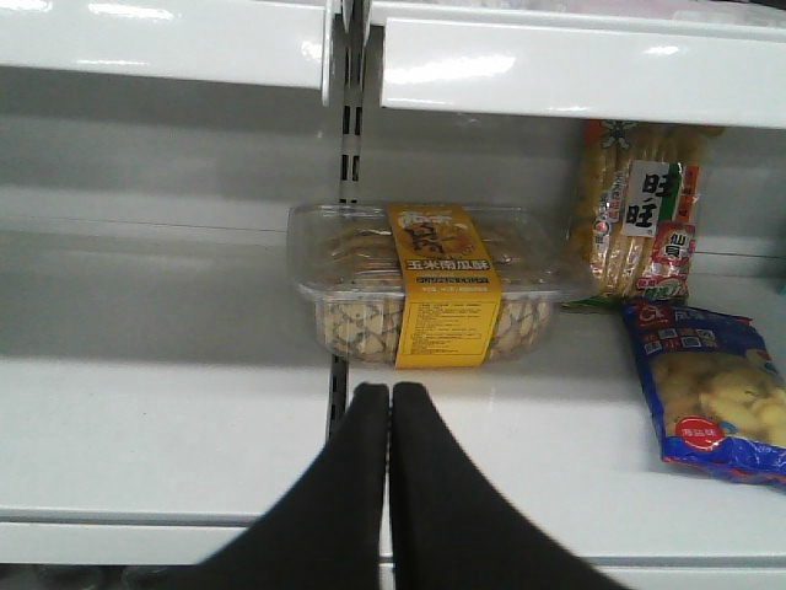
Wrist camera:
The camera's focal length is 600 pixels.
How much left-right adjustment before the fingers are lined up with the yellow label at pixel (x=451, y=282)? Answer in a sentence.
For the fingers to line up with the yellow label at pixel (x=451, y=282), the hand should shift 4.5 cm right.
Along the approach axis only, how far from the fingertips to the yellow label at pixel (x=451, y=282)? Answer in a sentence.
Looking down the gripper's axis, the fingertips are behind the yellow label at pixel (x=451, y=282) by 31.5 cm.
